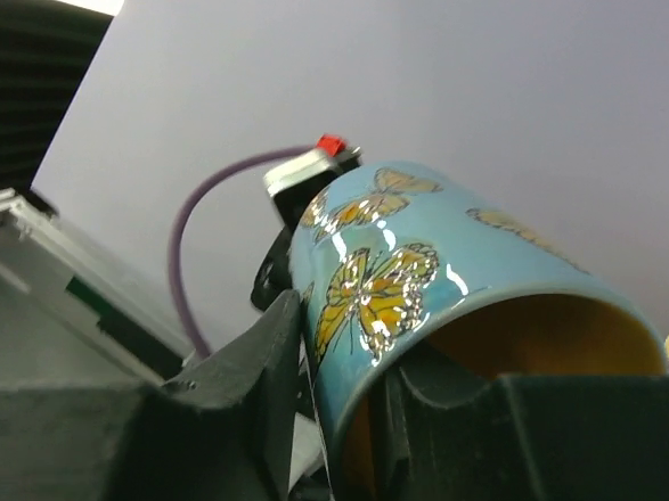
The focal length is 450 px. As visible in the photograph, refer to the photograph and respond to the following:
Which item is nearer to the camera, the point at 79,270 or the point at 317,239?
the point at 317,239

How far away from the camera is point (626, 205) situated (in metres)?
0.589

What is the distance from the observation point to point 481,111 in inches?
23.00

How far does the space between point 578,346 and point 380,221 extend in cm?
6.8

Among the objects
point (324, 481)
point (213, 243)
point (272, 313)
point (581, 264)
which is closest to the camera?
point (272, 313)

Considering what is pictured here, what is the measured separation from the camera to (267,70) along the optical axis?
2.043ft

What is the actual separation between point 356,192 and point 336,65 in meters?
0.512

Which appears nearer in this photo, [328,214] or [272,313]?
[272,313]

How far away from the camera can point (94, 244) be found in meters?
0.790

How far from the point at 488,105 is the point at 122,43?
1.736 feet

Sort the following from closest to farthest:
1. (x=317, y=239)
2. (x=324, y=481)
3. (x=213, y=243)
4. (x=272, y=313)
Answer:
(x=272, y=313) → (x=317, y=239) → (x=324, y=481) → (x=213, y=243)

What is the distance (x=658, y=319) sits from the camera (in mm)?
635

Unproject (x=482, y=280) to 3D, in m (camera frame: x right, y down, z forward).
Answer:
(0.030, 0.006, 0.090)

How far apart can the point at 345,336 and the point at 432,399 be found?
0.040 metres

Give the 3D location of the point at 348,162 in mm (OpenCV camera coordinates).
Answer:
(8, -51, 259)

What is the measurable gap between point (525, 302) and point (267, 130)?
568 mm

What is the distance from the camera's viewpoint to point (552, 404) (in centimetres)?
3.3

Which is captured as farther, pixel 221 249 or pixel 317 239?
pixel 221 249

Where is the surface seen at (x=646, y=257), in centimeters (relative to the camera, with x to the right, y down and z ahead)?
(43.3, 1.0, 60.7)

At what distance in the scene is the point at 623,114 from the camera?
552mm

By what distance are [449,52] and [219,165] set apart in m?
0.367

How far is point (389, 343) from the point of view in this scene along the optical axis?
0.094 metres

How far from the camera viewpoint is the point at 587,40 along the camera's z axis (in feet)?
1.745
